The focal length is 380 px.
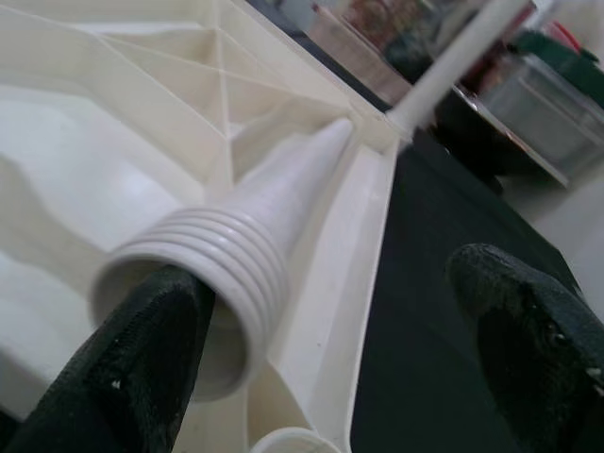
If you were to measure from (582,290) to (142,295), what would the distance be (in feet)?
2.747

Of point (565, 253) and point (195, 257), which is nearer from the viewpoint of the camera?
point (195, 257)

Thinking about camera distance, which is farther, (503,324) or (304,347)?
(304,347)

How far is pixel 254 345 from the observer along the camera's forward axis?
8.9cm

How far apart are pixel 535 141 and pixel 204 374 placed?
40.82 inches

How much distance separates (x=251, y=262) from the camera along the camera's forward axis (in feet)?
0.279

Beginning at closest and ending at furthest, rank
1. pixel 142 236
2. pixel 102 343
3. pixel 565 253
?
pixel 102 343, pixel 142 236, pixel 565 253

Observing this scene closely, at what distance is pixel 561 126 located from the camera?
0.902 metres

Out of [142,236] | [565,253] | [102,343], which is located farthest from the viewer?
[565,253]

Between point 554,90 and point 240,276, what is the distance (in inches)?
41.00

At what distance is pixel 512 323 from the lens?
73 mm

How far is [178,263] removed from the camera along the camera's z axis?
0.079 m

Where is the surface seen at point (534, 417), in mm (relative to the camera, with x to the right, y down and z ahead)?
(40, 35, 67)

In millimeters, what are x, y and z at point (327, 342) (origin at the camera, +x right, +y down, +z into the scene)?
(10, 56, 177)

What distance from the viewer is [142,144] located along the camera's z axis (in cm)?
17.0

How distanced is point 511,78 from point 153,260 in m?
1.021

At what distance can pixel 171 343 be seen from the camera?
7.1cm

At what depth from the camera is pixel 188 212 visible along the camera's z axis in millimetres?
93

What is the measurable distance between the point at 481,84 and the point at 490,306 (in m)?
0.998

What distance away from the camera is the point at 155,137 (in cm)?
17.6

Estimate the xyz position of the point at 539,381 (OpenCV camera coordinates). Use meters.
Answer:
(0.040, 0.028, 0.066)

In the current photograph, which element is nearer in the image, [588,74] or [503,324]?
[503,324]
